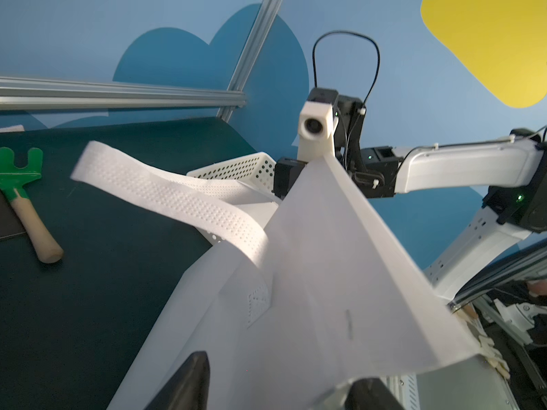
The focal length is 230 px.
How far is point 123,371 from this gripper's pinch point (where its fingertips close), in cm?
24.1

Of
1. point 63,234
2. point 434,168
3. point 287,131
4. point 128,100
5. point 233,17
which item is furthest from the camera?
point 287,131

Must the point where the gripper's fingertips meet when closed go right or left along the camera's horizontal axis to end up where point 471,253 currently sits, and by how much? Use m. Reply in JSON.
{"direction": "right", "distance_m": 0.349}

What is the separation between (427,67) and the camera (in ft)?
2.04

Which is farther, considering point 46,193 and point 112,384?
point 46,193

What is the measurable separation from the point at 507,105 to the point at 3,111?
1.00 m

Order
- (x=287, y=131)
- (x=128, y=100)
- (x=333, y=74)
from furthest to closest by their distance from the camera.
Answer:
(x=287, y=131) → (x=333, y=74) → (x=128, y=100)

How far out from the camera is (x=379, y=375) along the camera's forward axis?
0.07 metres

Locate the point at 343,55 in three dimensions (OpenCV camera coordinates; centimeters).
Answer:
(20.3, -40.3, 68.7)

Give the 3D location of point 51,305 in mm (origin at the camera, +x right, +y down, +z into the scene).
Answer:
(-234, 99, 240)

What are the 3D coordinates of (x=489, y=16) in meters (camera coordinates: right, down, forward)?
(0.500, -0.407, 0.548)

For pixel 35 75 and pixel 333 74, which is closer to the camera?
pixel 35 75

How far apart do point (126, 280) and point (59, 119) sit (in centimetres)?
30.1

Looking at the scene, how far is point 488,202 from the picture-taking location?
0.39 meters

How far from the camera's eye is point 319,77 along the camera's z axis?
72.8 centimetres

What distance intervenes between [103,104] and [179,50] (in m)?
0.22

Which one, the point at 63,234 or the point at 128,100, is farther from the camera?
the point at 128,100

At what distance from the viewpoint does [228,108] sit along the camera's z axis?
0.81m

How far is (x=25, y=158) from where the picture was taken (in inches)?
12.97

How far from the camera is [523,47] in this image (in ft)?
1.77

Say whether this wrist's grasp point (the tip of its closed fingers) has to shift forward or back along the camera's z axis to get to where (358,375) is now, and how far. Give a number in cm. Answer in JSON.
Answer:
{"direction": "back", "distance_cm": 1.7}

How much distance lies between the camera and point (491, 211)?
14.89 inches

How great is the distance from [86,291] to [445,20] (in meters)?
0.88

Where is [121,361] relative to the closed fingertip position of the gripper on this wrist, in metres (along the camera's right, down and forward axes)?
(-0.165, 0.101, 0.148)

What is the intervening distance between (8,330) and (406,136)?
0.85 meters

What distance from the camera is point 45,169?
33.3 centimetres

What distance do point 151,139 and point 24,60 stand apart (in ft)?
0.64
